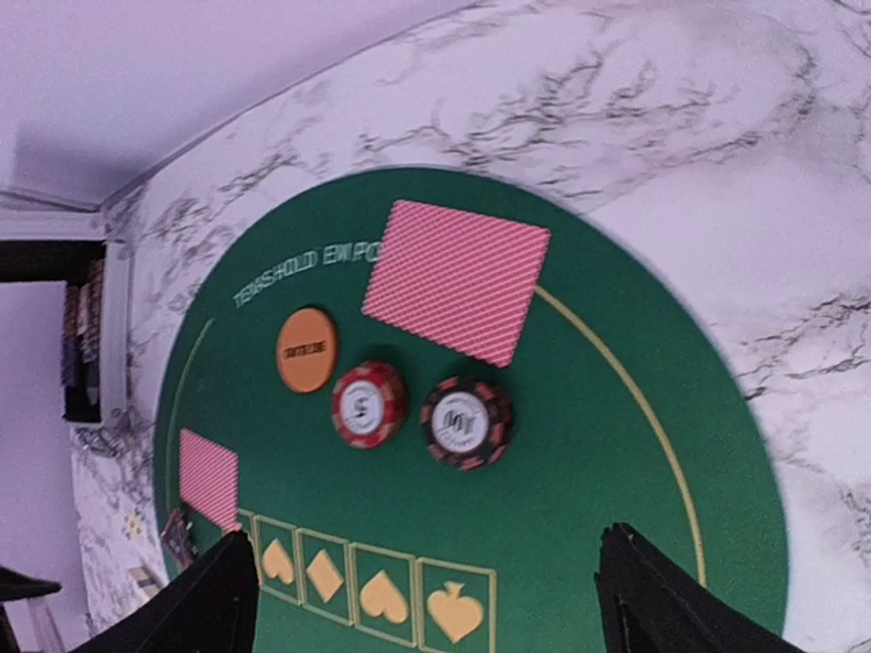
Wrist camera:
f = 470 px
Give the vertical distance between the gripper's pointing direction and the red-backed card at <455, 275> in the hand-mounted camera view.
up by 0.011 meters
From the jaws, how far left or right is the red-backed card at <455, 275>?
right by 0.014 meters
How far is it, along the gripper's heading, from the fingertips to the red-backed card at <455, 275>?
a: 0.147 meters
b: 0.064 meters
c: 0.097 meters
a
